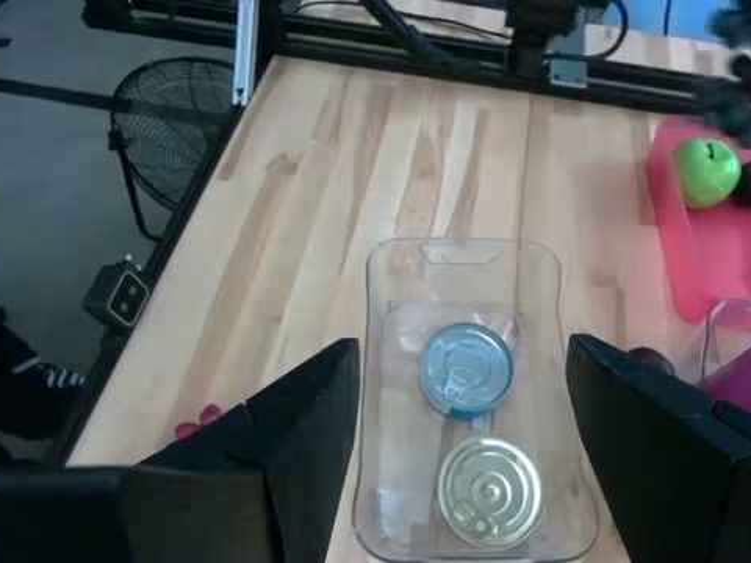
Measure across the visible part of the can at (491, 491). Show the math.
True size ≈ 8.0 cm
Opposite edges: (438, 491), (540, 491)
Apparent size = 540 - 438 = 102 px
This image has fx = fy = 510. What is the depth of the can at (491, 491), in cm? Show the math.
Depth = focal length × true size / apparent size = 510 × 8.0 / 102 = 40.0 cm
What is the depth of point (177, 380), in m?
0.48
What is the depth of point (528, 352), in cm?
51.5
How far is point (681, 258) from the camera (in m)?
0.54
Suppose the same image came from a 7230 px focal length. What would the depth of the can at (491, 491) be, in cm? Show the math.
Depth = focal length × true size / apparent size = 7230 × 8.0 / 102 = 567.1 cm
